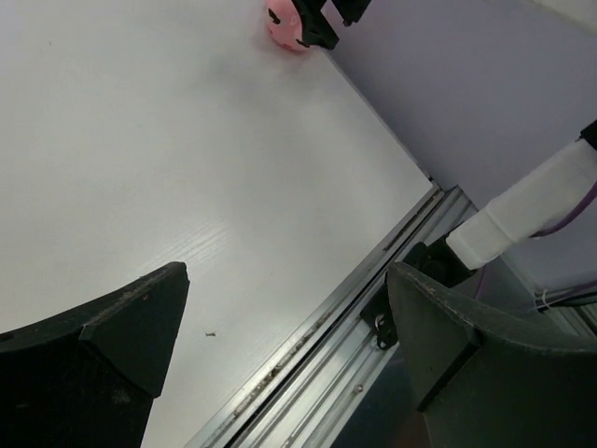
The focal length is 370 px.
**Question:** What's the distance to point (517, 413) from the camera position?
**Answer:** The depth of point (517, 413) is 0.064 metres.

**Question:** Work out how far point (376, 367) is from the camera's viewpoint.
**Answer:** The estimated depth of point (376, 367) from the camera is 0.519 metres.

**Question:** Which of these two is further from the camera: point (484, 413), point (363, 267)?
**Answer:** Of point (484, 413) and point (363, 267), the camera is farther from point (363, 267).

